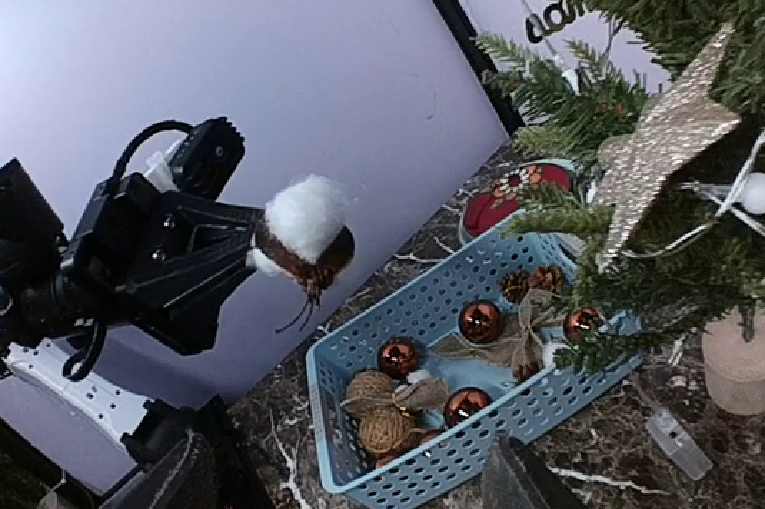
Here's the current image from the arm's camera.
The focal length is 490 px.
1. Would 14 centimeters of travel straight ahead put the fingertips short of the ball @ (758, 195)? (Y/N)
N
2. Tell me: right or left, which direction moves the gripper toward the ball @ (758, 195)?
Right
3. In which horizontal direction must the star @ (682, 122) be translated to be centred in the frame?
Left
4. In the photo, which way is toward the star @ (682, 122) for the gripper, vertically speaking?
Up
